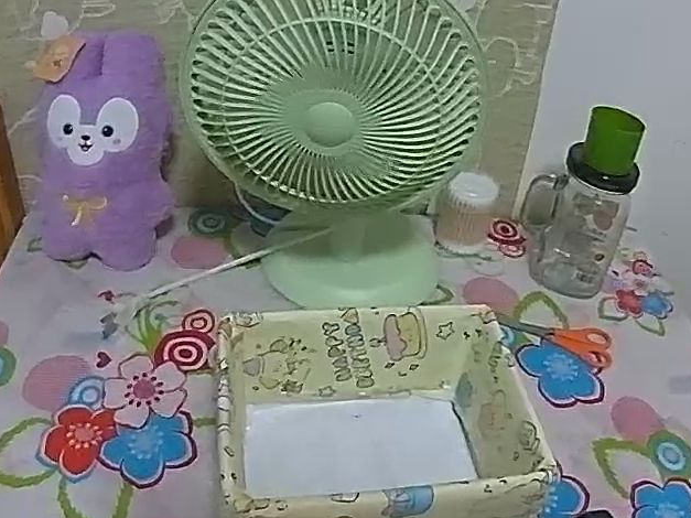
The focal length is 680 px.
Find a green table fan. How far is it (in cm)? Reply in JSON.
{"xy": [332, 75], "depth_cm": 42.0}
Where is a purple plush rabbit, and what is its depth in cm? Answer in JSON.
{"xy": [106, 200], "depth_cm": 62.1}
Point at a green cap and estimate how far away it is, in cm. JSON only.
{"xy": [614, 135], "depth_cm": 53.6}
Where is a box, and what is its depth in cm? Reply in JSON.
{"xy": [375, 438], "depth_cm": 50.4}
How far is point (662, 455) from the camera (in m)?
0.498
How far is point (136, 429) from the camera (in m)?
0.521
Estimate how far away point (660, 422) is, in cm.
52.3
